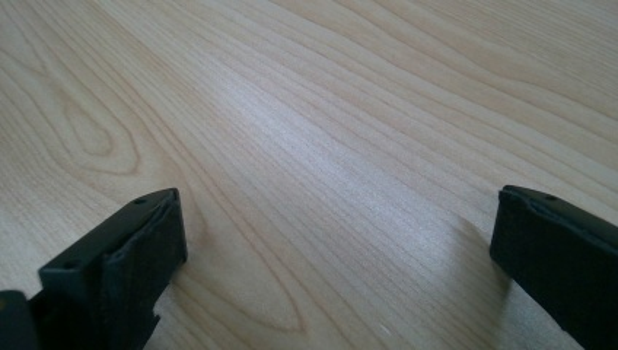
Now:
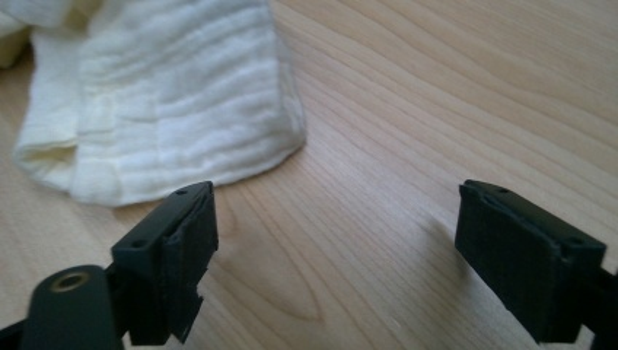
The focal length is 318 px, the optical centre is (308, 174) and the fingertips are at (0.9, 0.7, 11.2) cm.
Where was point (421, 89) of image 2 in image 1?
[402, 79]
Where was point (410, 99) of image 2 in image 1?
[391, 90]
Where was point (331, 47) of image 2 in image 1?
[306, 37]
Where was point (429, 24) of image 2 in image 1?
[406, 12]
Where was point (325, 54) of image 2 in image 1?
[300, 44]
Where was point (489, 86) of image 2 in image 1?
[471, 75]
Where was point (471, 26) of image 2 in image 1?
[449, 15]
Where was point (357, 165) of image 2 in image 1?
[338, 160]
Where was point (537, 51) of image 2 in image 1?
[516, 40]
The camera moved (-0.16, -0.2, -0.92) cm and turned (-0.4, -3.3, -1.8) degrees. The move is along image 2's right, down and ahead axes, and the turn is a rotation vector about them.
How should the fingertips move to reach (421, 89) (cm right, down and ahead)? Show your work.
Match in image 1: (402, 79)
Lens distortion: small
Without the rotation = (402, 79) rotated by (0.4, 3.3, 1.8) degrees = (426, 78)
Parallax in y = 78 − 89 = -11 px
Pixels from centre = 78 − 174 = -96 px
Depth = (focal length × move down − pixels from centre × move ahead) / parallax = (318 × (-0.2) − (-96) × (-0.92)) / (-11) = (-63.6 − 88.32) / (-11) = -151.92 / (-11) = 13.8 cm
Right of the camera = (x − centre x) × depth / focal length = (421 − 308) × 13.8 / 318 = 4.9 cm
Down from the camera = (y − centre y) × depth / focal length = (89 − 174) × 13.8 / 318 = -3.7 cm
From the fingertips = (right, down, depth) − fingertips = (4.9, -3.7, 13.8) − (0.9, 0.7, 11.2) = (4.0, -4.4, 2.6) cm
Between the fingers? no
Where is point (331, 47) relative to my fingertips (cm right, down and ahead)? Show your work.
Match in image 1: (306, 37)
Lens distortion: small
Without the rotation = (306, 37) rotated by (0.4, 3.3, 1.8) degrees = (329, 34)
Parallax in y = 34 − 47 = -13 px
Pixels from centre = 34 − 174 = -140 px
Depth = (focal length × move down − pixels from centre × move ahead) / parallax = (318 × (-0.2) − (-140) × (-0.92)) / (-13) = (-63.6 − 128.8) / (-13) = -192.4 / (-13) = 14.8 cm
Right of the camera = (x − centre x) × depth / focal length = (331 − 308) × 14.8 / 318 = 1.1 cm
Down from the camera = (y − centre y) × depth / focal length = (47 − 174) × 14.8 / 318 = -5.9 cm
From the fingertips = (right, down, depth) − fingertips = (1.1, -5.9, 14.8) − (0.9, 0.7, 11.2) = (0.2, -6.6, 3.6) cm
Between the fingers? no
